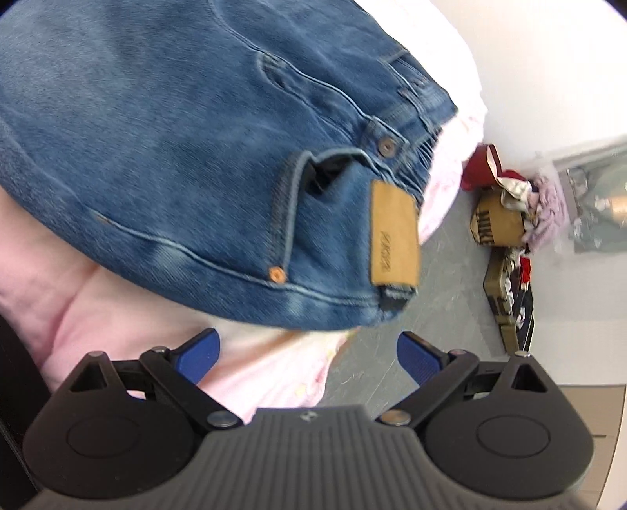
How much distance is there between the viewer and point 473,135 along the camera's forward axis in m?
0.507

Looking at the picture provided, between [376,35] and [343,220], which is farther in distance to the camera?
[376,35]

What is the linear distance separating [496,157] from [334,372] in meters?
1.712

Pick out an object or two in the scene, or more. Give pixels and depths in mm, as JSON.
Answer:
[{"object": "grey floor", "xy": [443, 294], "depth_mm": 1414}, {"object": "brown paper bag", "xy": [496, 226], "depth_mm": 1566}]

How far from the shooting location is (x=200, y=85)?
19.0cm

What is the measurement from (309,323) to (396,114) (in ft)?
0.770

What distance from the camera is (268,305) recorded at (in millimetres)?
185

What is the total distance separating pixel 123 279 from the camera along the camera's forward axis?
149 mm

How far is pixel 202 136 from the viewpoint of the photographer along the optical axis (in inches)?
7.17

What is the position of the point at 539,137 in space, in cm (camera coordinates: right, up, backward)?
(147.5, 80.9, -127.8)

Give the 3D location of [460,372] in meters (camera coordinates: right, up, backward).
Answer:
(0.045, -0.032, -0.074)

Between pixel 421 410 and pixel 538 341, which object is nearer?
pixel 421 410

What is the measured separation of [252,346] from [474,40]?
1871 mm

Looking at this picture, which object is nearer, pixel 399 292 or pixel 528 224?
pixel 399 292

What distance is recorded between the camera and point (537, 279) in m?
1.928

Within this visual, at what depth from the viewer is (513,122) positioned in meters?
1.344

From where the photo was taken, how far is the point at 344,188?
0.705 feet

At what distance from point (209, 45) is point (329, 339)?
0.276m
